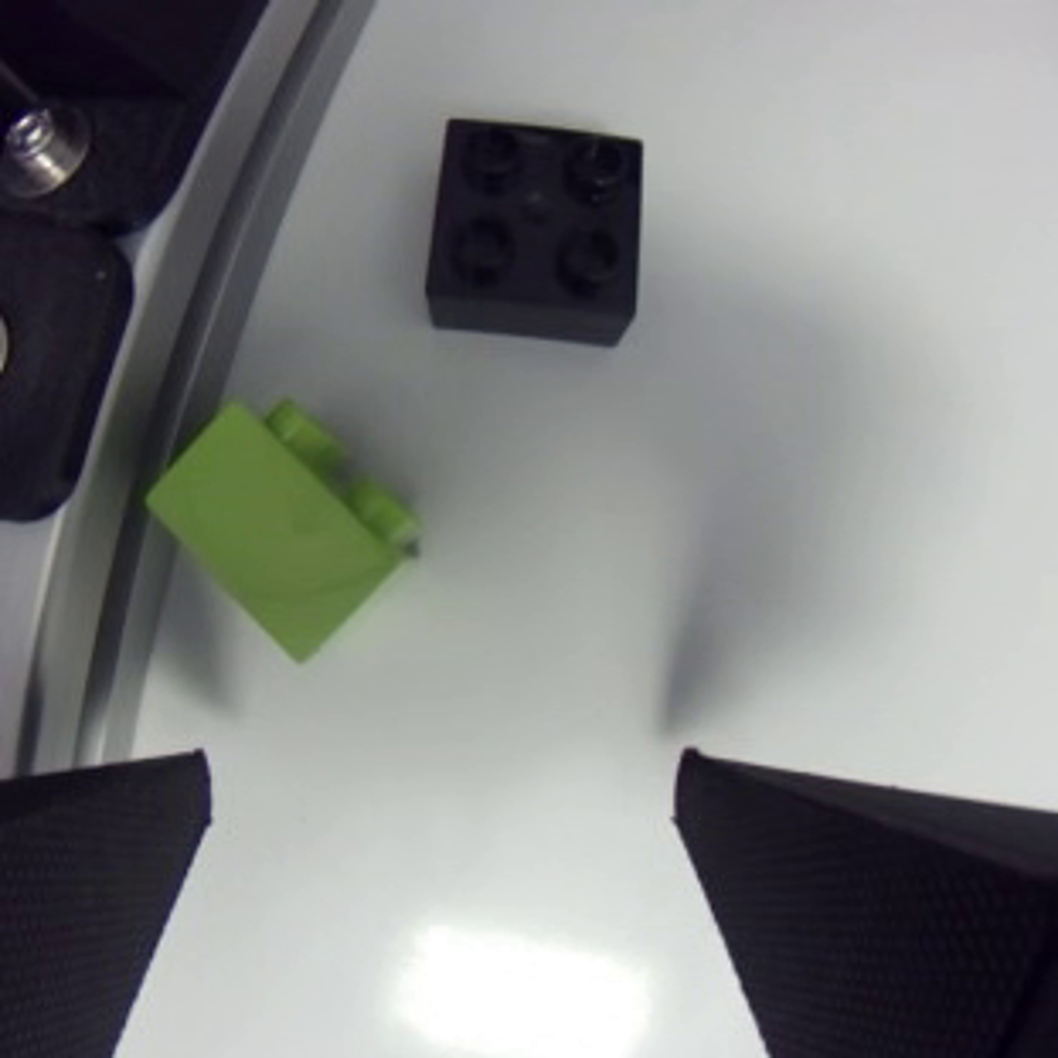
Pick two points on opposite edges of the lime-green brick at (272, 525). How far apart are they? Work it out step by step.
Real span ≈ 2.5 cm
Edges: (217, 581), (342, 456)
Apparent span = √((342 − 217)² + (581 − 456)²) = 177 px
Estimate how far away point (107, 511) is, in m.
0.101
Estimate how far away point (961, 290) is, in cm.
12.3
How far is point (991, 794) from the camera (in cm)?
12.6
